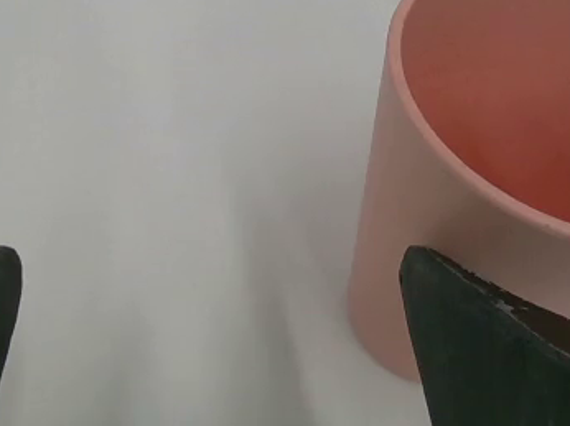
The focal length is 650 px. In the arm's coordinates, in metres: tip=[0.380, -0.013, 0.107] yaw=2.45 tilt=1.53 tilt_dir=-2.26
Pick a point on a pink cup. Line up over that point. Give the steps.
Pink cup: at (564, 135)
Going straight down, the gripper lands at: (211, 395)
Offset right in the picture ≈ 0.102 m
Offset up in the picture ≈ 0.045 m
Picture right, in the arm's axes = (cos(yaw), sin(yaw)) = (cos(2.45), sin(2.45)) = (-0.770, 0.638)
Picture up, in the arm's axes = (-sin(yaw), cos(yaw)) = (-0.638, -0.770)
Move = offset right · picture right + offset up · picture up = 0.102 · (-0.770, 0.638) + 0.045 · (-0.638, -0.770) = (-0.107, 0.030) m
Goal = tip + move = (0.380, -0.013) + (-0.107, 0.030) = (0.273, 0.017) m
Distance to move = √((-0.107)² + 0.030²) = 0.111 m
Already lined up (within 0.02 m)? 0.111 ≥ 0.02, so no
